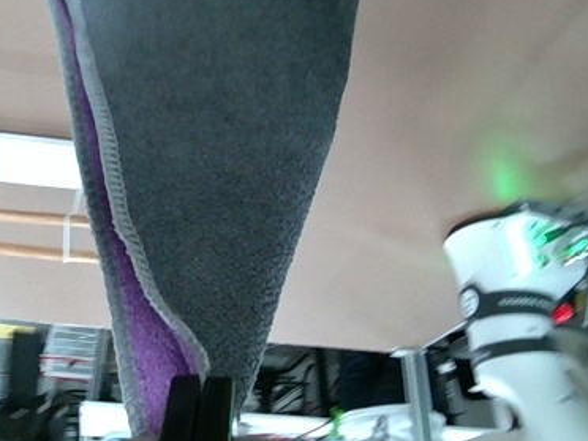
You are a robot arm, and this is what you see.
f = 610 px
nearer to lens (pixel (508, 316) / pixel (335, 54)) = Pixel (335, 54)
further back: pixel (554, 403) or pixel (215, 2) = Pixel (554, 403)
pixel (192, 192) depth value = 196 mm
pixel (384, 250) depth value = 1022 mm
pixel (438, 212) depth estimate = 918 mm
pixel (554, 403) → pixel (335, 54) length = 737 mm
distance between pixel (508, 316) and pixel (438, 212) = 172 mm
